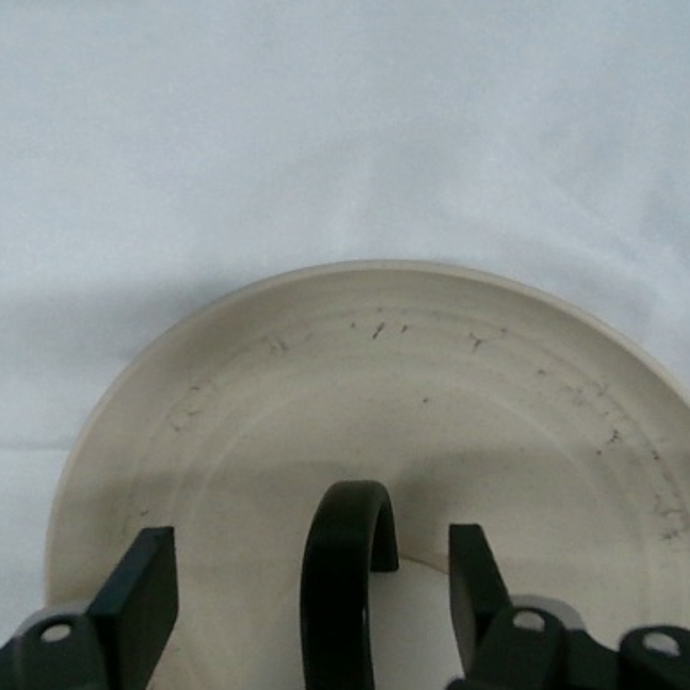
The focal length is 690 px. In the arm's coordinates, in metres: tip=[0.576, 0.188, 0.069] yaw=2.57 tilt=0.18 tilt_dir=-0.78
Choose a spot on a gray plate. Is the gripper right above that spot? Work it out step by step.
Gray plate: pixel (497, 388)
Where the gripper would land: (311, 553)
Error right in the picture ≈ 0.045 m
Error up in the picture ≈ 0.029 m
Picture right, in the arm's axes = (cos(yaw), sin(yaw)) = (cos(2.57), sin(2.57)) = (-0.841, 0.541)
Picture up, in the arm's axes = (-sin(yaw), cos(yaw)) = (-0.541, -0.841)
Move = error right × picture right + error up × picture up = 0.045 × (-0.841, 0.541) + 0.029 × (-0.541, -0.841) = (-0.054, 0.000) m
Goal = tip + move = (0.576, 0.188) + (-0.054, 0.000) = (0.522, 0.188) m
Length of the move = √((-0.054)² + 0.000²) = 0.054 m
Lined up (within 0.02 m)? 0.054 ≥ 0.02, so no
